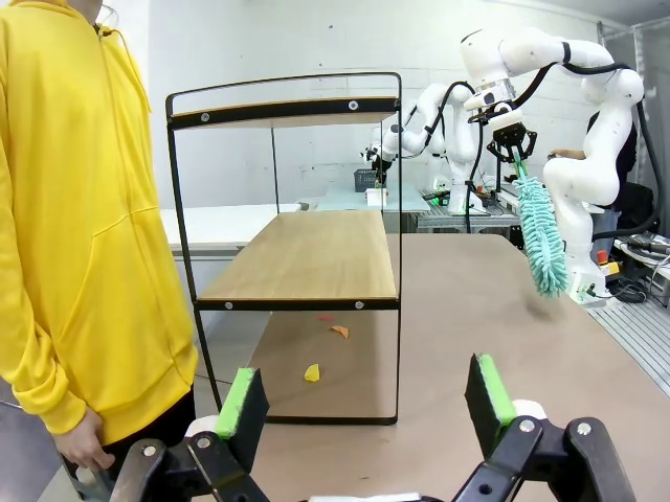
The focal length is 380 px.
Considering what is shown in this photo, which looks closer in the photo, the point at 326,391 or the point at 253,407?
the point at 253,407

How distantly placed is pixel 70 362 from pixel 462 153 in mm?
1946

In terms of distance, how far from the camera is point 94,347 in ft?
1.327

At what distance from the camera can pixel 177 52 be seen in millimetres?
1867

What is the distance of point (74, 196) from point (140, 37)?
68.77 inches

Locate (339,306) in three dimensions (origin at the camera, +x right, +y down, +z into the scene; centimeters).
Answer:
(-0.3, 3.4, 35.2)

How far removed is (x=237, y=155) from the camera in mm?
2839

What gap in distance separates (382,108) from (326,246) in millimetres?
246

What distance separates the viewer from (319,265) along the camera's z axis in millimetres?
434

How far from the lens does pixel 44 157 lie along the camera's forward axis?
30.6 cm

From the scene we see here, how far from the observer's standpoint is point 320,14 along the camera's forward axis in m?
3.025

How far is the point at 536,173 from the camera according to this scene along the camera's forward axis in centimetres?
345.5

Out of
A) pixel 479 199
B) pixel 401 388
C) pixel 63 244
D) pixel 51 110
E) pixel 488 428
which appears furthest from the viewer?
pixel 479 199

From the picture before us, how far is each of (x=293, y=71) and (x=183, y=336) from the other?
3.325 m

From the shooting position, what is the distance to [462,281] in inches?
30.33

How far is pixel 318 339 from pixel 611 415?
44.0 cm

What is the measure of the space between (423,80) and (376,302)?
348.1 cm

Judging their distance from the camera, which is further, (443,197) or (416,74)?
(416,74)

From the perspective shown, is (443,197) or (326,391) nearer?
(326,391)

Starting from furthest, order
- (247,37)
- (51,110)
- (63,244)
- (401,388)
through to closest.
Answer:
(247,37) → (401,388) → (63,244) → (51,110)

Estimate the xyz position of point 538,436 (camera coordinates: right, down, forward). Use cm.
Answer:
(5.3, 4.5, 8.6)

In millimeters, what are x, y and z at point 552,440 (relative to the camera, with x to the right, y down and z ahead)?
(60, 49, 89)

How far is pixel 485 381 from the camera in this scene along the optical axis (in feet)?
0.391
